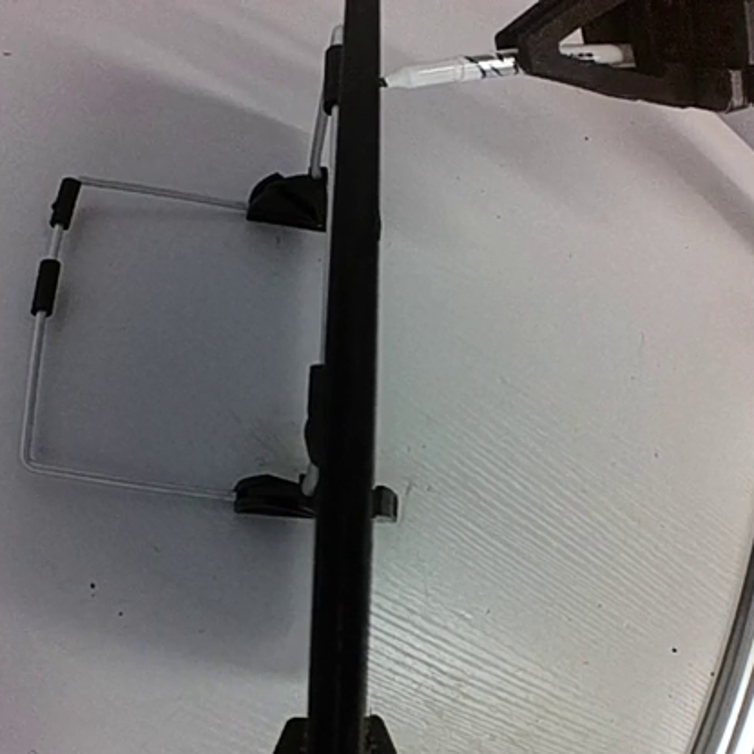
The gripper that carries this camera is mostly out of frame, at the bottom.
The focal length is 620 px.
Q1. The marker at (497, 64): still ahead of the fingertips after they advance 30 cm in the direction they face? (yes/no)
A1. no

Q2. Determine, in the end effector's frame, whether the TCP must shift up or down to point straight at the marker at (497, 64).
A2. up

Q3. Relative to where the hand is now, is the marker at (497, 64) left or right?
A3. right

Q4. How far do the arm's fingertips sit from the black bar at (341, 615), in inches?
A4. approximately 1.7 in

